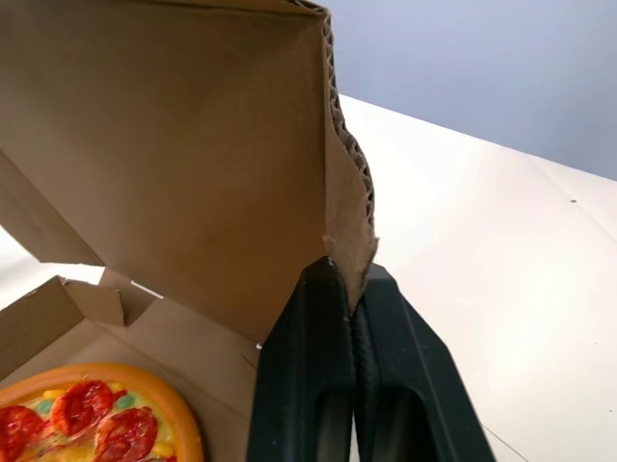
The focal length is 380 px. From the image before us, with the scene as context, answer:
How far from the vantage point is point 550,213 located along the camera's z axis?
1.366 ft

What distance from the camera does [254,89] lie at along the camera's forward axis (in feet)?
0.29

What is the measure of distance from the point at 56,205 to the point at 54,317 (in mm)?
81

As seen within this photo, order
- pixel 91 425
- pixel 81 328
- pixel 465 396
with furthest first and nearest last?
1. pixel 81 328
2. pixel 91 425
3. pixel 465 396

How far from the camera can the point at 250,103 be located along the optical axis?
3.64 inches

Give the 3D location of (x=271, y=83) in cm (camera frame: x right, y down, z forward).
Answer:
(-0.8, -3.4, 8.5)

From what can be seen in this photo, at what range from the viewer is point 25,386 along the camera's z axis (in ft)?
0.72

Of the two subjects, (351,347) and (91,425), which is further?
(91,425)

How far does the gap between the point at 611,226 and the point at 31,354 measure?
0.54 meters

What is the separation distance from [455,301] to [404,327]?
0.28 meters

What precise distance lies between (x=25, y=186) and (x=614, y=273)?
473 millimetres

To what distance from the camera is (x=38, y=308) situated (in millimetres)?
251

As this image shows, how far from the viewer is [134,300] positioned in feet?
0.92

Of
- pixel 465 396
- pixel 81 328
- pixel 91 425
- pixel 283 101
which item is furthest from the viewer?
pixel 81 328

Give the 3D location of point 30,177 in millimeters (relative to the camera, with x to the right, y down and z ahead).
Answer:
(-165, -33, 221)

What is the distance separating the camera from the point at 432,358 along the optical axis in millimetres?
62

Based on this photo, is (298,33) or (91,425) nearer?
(298,33)

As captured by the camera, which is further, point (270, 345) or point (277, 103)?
point (277, 103)

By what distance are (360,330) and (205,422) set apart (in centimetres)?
20.1

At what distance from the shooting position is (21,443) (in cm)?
19.9

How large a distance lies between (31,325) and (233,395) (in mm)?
145

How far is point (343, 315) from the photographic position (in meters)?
0.07

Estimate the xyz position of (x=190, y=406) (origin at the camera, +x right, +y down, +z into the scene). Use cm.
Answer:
(-7.3, 10.8, 23.2)
